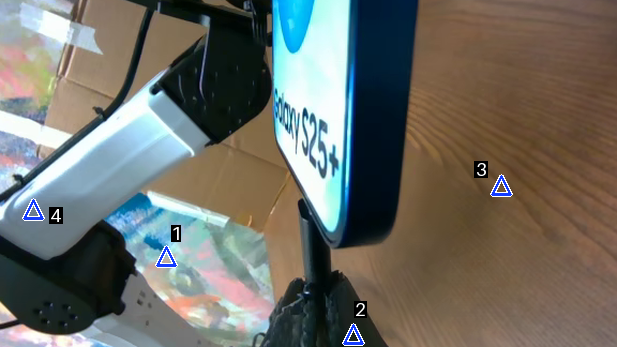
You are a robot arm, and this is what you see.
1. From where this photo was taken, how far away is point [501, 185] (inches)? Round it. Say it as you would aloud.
fourteen inches
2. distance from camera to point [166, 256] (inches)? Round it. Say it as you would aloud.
forty-one inches
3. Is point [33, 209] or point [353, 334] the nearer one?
point [353, 334]
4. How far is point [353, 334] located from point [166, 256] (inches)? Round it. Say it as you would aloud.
forty-three inches
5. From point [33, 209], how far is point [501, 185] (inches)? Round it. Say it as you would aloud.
seventeen inches
